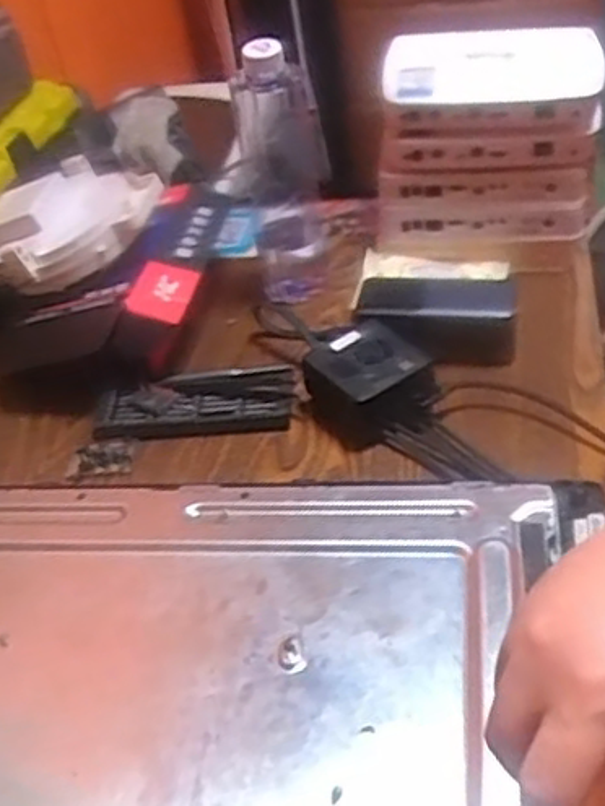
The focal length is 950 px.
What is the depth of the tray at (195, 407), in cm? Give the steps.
Opposite edges: (97, 411), (296, 395)
True size: about 15.8 cm
Size in the image = sqrt((296 - 97)^2 + (411 - 395)^2) = 200 px
Depth = focal length * true size / size in the image = 950 * 15.8 / 200 = 75.0 cm
